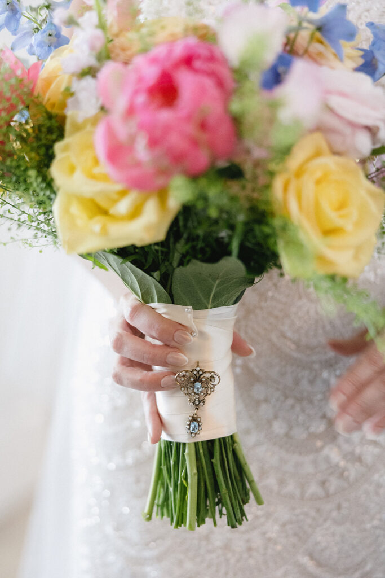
The real width of the ivory satin ribbon wrap is roughly 7.0cm.
In reality, the flower stem seen at <222, 485> is 0.5cm wide.
Of the yellow rose seen at <101, 198> and the flower stem seen at <222, 485>, the one nearer the lens is the yellow rose.
A grasp on the pink peony seen at <165, 114> requires a jaw opening of about 9.7cm.
By real-world size, the winner out of the yellow rose seen at <101, 198> and the ivory satin ribbon wrap is the ivory satin ribbon wrap.
From the lens, the ivory satin ribbon wrap is about 67.8cm away.
